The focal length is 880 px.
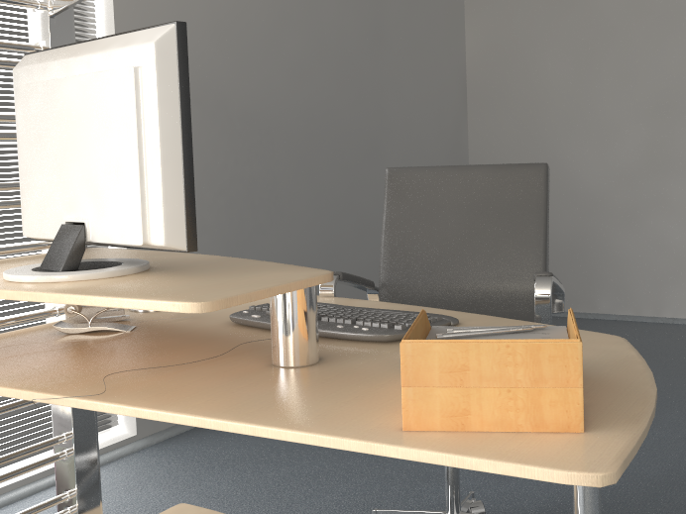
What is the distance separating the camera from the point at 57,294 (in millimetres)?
1364

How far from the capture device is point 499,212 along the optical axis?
8.13 feet

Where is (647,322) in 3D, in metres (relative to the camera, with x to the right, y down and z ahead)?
(1.89, 0.41, 5.36)

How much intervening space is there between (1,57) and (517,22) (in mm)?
3591

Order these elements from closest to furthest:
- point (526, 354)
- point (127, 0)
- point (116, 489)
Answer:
point (526, 354) < point (116, 489) < point (127, 0)

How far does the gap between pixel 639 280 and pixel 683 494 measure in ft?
9.40

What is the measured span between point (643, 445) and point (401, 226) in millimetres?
1348

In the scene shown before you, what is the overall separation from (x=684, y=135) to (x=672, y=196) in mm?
378

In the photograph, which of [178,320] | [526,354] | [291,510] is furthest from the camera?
[291,510]

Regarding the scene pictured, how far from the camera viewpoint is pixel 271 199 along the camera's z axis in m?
4.11

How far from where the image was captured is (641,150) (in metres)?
5.29

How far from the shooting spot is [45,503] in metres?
2.09

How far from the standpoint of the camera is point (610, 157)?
5.40 metres

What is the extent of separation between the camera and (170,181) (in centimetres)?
144

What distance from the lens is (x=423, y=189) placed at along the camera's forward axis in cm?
257

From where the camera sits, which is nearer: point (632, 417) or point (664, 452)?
point (632, 417)

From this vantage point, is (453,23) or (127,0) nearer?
(127,0)

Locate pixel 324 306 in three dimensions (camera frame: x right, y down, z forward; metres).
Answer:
(-0.04, 0.11, 1.94)

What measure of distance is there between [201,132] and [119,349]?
2.11m

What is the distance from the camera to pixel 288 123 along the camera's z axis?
420cm

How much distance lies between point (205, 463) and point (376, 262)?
1950mm

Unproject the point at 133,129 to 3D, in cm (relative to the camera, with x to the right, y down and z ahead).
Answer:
(-34, -21, 145)

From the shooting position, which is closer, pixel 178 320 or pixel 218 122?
pixel 178 320
